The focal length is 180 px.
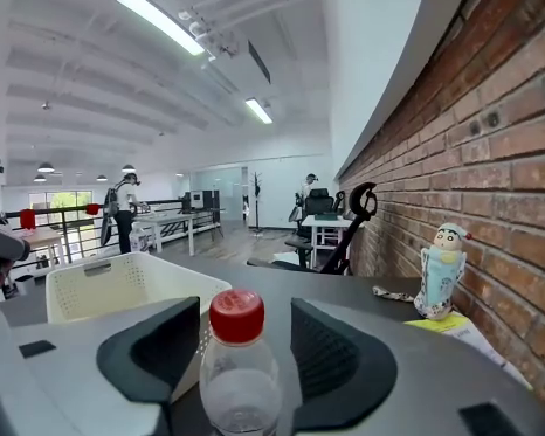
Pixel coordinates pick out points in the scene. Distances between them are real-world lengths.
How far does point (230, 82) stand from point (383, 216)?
8.768ft

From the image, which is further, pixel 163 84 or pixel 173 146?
pixel 173 146

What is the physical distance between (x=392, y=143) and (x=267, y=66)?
2.700 metres

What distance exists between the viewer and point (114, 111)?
3009 mm

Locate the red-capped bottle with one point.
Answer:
(239, 379)

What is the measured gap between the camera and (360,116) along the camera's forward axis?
0.978 m

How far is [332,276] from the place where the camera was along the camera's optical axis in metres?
0.618

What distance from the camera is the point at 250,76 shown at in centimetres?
212.7

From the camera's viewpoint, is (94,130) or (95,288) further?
(94,130)

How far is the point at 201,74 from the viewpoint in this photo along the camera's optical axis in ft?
8.578

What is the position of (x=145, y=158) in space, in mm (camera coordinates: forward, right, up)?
(4949, -4362, 2107)

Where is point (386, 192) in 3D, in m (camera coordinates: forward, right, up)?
(1.036, 0.719, 0.154)

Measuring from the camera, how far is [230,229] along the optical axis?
5456 millimetres

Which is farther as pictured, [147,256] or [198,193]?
[198,193]

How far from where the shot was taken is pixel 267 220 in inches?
208.46

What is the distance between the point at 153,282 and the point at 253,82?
295.1 cm

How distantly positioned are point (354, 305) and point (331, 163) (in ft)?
15.387

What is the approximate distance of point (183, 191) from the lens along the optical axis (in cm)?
495.9
